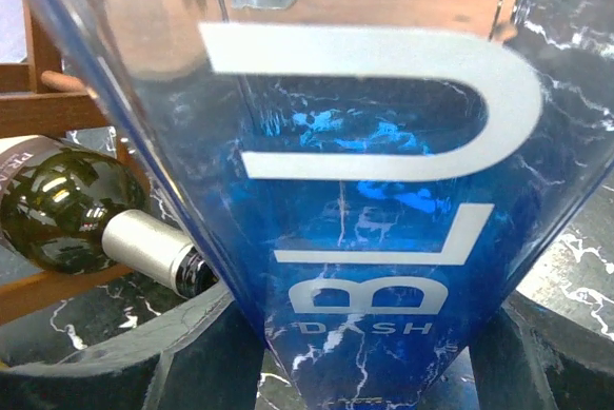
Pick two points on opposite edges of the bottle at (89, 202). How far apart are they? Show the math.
True span ≈ 6.9 cm
Opposite edges: (75, 273), (99, 153)
Span in the image = √((99 - 75)² + (273 - 153)²) = 122 px
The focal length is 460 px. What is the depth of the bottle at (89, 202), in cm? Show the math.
Depth = focal length × true span / span in the image = 460 × 6.9 / 122 = 26.0 cm
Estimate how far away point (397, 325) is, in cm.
10.5
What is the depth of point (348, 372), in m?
0.14
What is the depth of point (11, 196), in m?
0.24
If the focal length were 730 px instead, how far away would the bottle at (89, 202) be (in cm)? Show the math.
Depth = focal length × true span / span in the image = 730 × 6.9 / 122 = 41.3 cm
